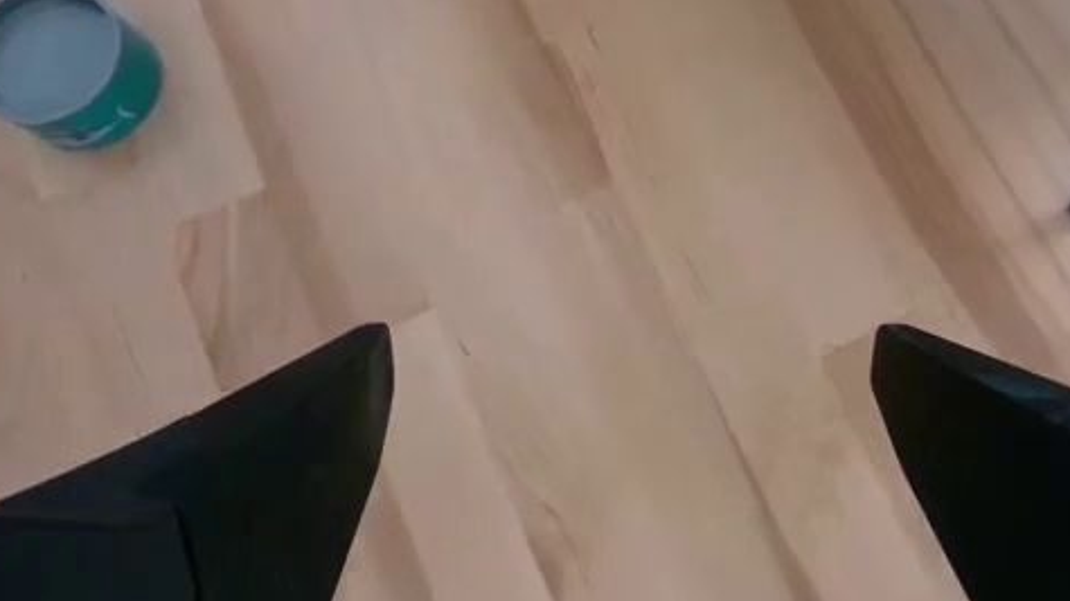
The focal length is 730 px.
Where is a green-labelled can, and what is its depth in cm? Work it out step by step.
Location: (64, 70)
Endpoints: (12, 122), (112, 9)
Span in pixels = sqrt((112 - 12)^2 + (122 - 9)^2) = 151 px
Physical span: about 6.0 cm
Depth = focal length * physical span / span in pixels = 730 * 6.0 / 151 = 29.0 cm
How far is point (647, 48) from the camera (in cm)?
33.6
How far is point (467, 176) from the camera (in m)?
0.319
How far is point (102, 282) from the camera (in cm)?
30.5
